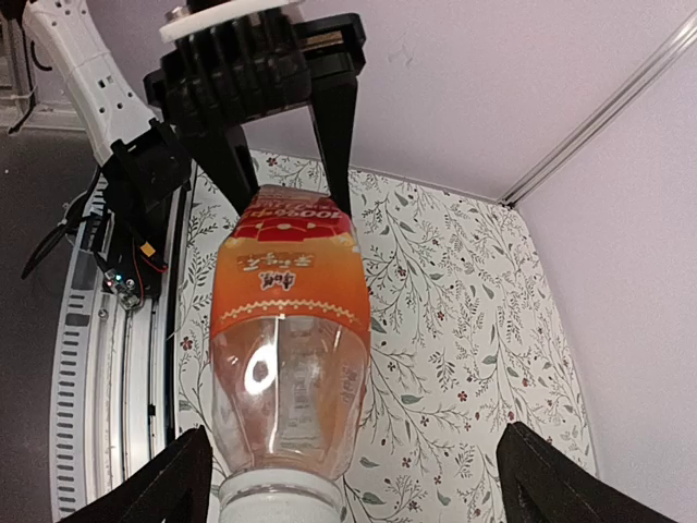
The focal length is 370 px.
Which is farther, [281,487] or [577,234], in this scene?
[577,234]

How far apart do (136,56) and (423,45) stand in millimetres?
427

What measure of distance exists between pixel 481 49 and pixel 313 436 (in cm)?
59.8

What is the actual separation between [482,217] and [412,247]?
232 millimetres

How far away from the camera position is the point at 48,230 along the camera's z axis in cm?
35.2

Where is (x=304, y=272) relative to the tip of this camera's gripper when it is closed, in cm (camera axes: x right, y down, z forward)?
(-1.5, -4.8, 1.4)

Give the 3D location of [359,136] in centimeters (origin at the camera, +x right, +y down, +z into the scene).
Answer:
(1.7, -21.9, 63.7)

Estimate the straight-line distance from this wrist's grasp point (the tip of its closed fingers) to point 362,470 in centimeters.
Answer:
35.1

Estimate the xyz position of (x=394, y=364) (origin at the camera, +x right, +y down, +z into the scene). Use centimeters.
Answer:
(5.9, 13.9, 47.7)

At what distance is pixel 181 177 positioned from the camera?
339 mm

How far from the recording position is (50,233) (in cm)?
34.6

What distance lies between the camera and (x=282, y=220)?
0.418ft

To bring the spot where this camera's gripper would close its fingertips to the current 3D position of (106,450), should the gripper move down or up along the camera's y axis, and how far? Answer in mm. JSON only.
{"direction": "down", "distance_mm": 138}

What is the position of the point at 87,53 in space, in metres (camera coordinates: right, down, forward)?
(-0.248, -0.194, 0.251)

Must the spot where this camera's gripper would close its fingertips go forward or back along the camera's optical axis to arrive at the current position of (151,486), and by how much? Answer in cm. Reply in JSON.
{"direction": "back", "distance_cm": 3.2}

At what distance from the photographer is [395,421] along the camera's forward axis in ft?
1.431

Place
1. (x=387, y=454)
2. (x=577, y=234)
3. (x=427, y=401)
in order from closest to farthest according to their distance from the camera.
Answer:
(x=387, y=454), (x=427, y=401), (x=577, y=234)

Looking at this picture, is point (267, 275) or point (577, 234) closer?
point (267, 275)

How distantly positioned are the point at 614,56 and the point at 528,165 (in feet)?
1.065

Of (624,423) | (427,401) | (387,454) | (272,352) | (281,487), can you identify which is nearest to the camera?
(281,487)

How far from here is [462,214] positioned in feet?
2.316

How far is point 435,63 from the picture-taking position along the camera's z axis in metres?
0.519

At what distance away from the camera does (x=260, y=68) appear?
4.82 inches

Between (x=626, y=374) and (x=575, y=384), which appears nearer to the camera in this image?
(x=626, y=374)

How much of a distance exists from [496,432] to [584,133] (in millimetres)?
623

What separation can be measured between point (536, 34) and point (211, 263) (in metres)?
0.596

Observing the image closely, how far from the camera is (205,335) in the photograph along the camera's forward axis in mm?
391
